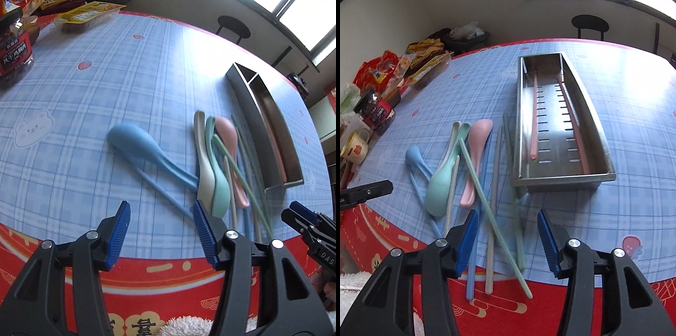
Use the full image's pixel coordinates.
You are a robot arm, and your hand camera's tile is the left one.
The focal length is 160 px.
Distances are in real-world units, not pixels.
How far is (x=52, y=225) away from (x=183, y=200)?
152 millimetres

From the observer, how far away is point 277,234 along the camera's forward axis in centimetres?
21.3

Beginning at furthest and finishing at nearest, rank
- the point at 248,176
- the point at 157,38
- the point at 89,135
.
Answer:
the point at 157,38 → the point at 248,176 → the point at 89,135

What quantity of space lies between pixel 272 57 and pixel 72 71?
1.61 m

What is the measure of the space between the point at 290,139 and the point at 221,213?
0.22 meters

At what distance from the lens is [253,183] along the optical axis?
0.23 metres

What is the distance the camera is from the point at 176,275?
15.2 cm

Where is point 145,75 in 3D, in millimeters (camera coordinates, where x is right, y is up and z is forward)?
(-36, 151, 228)

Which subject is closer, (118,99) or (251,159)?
(118,99)

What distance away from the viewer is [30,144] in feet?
0.47

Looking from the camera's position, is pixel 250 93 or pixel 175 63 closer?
pixel 250 93

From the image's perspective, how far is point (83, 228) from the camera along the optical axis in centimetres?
14.0

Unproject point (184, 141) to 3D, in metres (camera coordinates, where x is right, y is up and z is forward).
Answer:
(0.022, 0.035, 0.209)

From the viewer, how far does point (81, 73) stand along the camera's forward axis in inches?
7.67

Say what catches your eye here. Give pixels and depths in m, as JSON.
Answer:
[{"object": "table", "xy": [84, 108], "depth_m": 0.180}, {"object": "blue spoon", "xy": [141, 147], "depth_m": 0.171}]

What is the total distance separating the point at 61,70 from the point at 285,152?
17.55 inches

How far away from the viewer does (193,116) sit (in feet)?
0.75

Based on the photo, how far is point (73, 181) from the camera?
151mm
